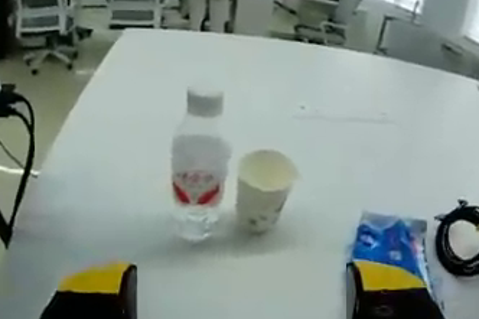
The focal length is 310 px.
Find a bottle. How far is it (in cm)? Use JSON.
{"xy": [199, 147], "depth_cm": 26.8}
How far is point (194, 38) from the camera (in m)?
1.010
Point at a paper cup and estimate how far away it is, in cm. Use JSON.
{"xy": [267, 173], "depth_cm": 33.2}
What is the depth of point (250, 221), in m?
0.345
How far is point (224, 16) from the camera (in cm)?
286.4
